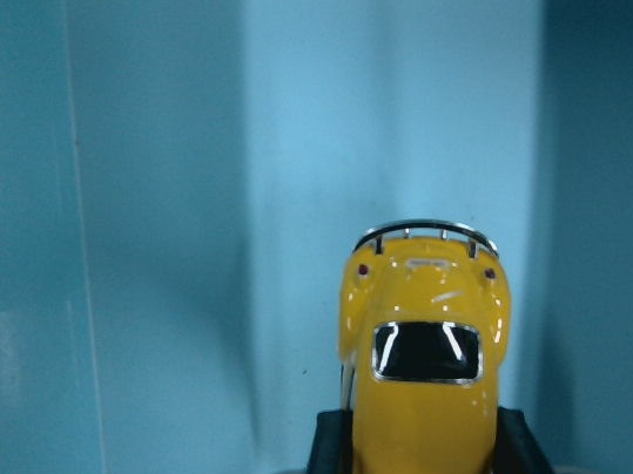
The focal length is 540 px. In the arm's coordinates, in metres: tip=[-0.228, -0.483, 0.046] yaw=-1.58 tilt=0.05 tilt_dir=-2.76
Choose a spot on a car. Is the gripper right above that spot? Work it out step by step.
Car: pixel (424, 296)
Going straight down, the gripper lands at: (419, 446)
Gap right in the image: about 0.001 m
Gap up in the image: about 0.047 m
Image right, in the arm's axes = (cos(yaw), sin(yaw)) = (cos(-1.58), sin(-1.58)) = (-0.009, -1.000)
Image up, in the arm's axes = (-sin(yaw), cos(yaw)) = (1.000, -0.009)
Move = gap right * image right + gap up * image up = 0.001 * (-0.009, -1.000) + 0.047 * (1.000, -0.009) = (0.047, -0.001) m
New position = tip + move = (-0.228, -0.483) + (0.047, -0.001) = (-0.181, -0.484) m
Distance to move = sqrt(0.047^2 + (-0.001)^2) = 0.047 m
Lined up (within 0.02 m)? 0.047 >= 0.02, so no
